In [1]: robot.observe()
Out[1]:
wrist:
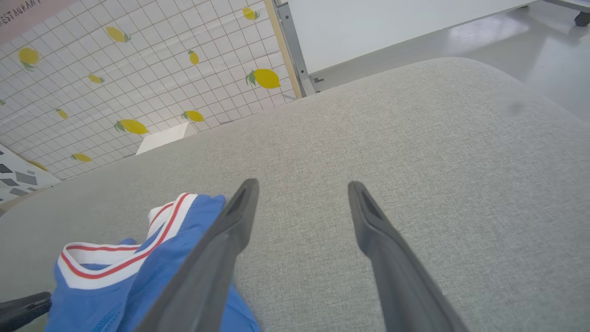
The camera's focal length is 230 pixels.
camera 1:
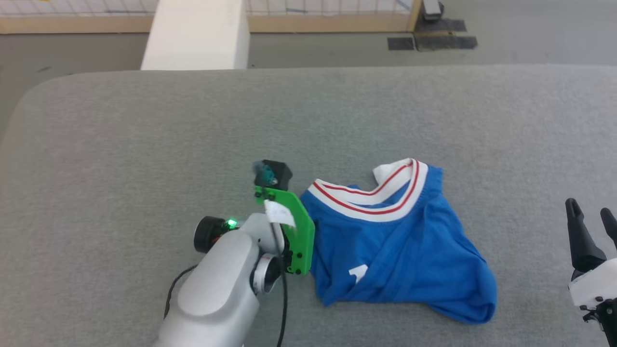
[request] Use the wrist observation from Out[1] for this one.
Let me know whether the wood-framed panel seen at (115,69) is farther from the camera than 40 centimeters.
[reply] Yes.
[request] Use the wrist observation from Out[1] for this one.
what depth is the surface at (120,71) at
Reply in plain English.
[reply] It's about 76.6 centimeters away.
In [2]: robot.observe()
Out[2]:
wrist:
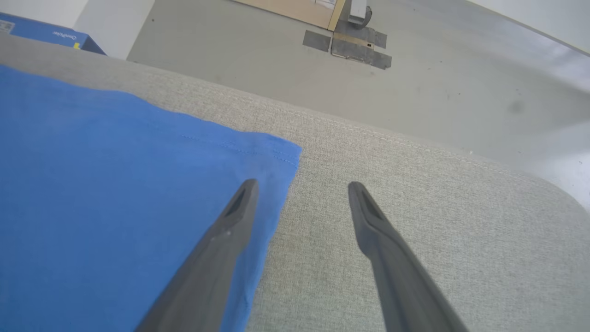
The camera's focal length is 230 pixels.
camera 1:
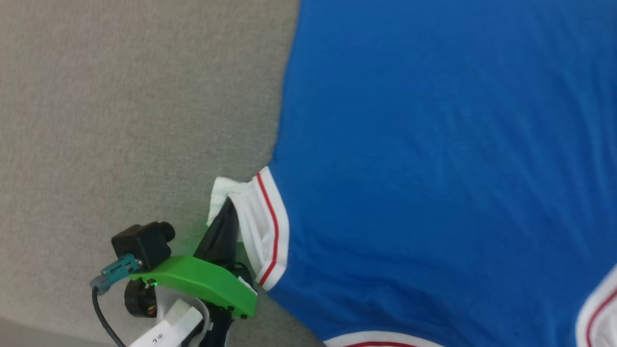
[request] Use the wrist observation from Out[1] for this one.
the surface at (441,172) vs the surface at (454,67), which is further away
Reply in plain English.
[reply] The surface at (454,67) lies farther out.
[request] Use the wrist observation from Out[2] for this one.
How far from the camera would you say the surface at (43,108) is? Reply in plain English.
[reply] 16.0 centimeters from the camera.
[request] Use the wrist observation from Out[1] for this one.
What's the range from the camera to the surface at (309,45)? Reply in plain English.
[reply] 96.2 centimeters or so.
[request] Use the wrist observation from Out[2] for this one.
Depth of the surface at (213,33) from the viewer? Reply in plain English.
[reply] It's roughly 61.3 centimeters from the lens.
